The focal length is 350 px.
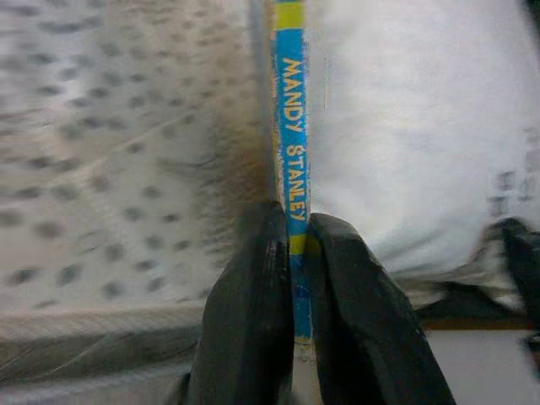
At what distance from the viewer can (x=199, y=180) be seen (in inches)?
7.98

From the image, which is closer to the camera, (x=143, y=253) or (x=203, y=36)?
(x=143, y=253)

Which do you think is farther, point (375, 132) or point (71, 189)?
point (375, 132)

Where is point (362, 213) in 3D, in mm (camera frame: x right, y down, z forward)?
(49, 6, 186)

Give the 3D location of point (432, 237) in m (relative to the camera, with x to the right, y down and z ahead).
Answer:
(0.089, 0.020, 0.190)

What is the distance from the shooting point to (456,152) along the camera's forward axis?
0.193m

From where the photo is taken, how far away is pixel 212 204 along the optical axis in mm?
205

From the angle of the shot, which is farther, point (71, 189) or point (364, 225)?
point (364, 225)

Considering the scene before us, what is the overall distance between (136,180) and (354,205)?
0.116m

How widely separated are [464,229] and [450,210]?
17 mm

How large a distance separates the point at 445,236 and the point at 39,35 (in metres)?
0.229

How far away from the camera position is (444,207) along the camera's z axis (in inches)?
7.49

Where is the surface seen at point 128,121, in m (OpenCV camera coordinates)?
(-0.075, -0.042, 0.179)

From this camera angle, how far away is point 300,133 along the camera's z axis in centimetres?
8.6

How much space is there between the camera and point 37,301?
135 mm

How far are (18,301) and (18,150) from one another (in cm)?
6.1

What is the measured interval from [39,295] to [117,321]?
34 millimetres

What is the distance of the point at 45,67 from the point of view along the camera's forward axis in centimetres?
15.5

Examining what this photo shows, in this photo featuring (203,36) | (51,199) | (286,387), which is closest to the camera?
(286,387)

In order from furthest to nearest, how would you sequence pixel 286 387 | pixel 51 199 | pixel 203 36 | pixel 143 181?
1. pixel 203 36
2. pixel 143 181
3. pixel 51 199
4. pixel 286 387

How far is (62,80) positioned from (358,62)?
6.25 inches

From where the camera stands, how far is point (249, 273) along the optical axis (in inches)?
2.55

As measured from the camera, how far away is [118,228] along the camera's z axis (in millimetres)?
163
